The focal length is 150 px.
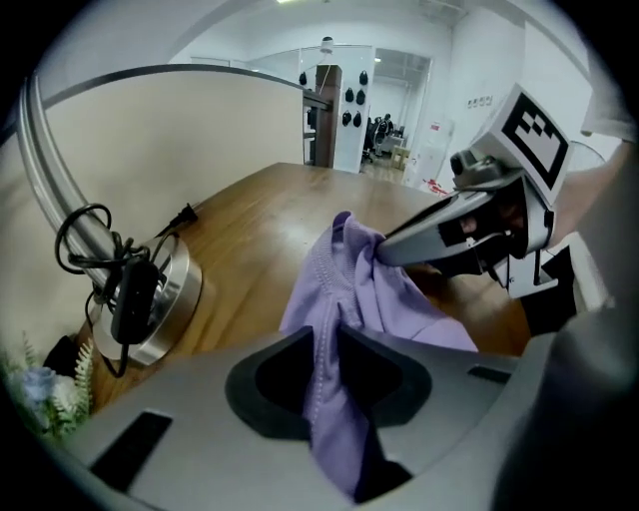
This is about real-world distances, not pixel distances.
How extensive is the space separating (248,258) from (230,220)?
0.314 ft

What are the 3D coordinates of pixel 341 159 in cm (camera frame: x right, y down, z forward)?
(37.1, -185.5, 264.4)

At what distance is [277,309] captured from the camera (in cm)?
12.3

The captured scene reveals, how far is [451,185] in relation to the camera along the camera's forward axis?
1.249 metres

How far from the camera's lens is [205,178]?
23.2cm

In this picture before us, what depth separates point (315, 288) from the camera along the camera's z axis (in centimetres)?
12.6

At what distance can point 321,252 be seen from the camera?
14.2 centimetres

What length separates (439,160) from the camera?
1.477 m

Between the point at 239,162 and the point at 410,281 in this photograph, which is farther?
the point at 239,162

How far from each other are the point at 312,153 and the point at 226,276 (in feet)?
3.190

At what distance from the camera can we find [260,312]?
4.73 inches

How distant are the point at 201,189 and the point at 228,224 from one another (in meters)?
0.129

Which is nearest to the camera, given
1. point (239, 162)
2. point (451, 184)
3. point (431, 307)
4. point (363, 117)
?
point (431, 307)

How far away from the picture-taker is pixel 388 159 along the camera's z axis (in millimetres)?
3642

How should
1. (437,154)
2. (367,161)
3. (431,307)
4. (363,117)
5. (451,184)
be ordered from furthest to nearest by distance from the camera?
(367,161), (363,117), (437,154), (451,184), (431,307)

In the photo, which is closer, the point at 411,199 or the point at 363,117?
the point at 411,199

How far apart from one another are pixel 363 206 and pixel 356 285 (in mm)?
179

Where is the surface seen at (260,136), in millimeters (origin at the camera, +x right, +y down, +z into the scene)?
(-166, -312, 321)

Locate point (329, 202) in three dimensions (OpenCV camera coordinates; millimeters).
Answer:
(12, -92, 257)

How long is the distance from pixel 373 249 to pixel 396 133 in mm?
4959

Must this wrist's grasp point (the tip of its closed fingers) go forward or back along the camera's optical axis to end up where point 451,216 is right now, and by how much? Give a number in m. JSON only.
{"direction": "back", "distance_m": 0.025}

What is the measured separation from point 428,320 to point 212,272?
0.728 ft

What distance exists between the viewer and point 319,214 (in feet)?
0.749

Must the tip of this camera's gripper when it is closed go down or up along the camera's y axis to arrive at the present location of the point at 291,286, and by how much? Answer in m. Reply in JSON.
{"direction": "up", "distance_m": 0.022}

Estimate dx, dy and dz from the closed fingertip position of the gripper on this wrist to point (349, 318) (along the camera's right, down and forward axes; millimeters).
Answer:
(14, -1, 4)

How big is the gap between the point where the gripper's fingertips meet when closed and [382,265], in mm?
68

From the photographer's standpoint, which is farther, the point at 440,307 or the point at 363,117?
the point at 363,117
